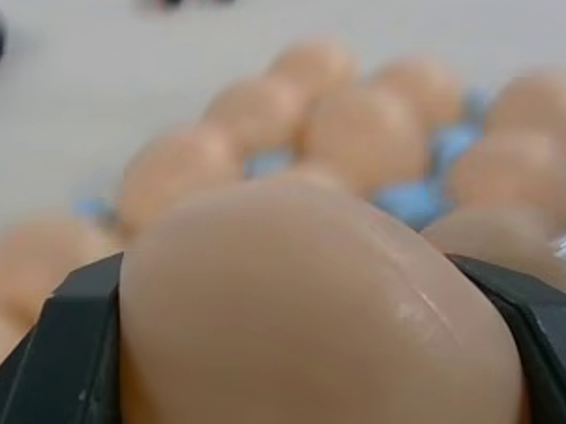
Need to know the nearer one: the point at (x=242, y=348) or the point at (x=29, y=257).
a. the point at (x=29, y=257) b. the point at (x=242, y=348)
b

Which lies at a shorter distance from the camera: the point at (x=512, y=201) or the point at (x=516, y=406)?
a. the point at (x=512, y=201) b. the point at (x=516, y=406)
b

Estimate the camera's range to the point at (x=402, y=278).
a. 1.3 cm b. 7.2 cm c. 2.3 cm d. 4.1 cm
b

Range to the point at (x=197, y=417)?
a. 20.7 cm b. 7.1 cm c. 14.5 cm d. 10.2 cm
b

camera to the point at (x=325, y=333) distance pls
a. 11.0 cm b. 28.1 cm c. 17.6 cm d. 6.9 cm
d

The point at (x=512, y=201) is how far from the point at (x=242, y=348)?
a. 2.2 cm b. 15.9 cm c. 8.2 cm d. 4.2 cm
b

